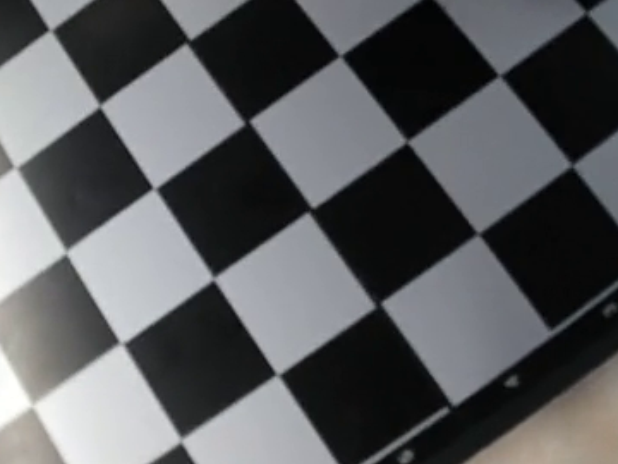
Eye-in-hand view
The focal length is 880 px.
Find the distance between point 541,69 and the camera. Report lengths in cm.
24 centimeters
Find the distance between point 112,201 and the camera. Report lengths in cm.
24 centimeters
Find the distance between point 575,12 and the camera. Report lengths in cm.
24 centimeters
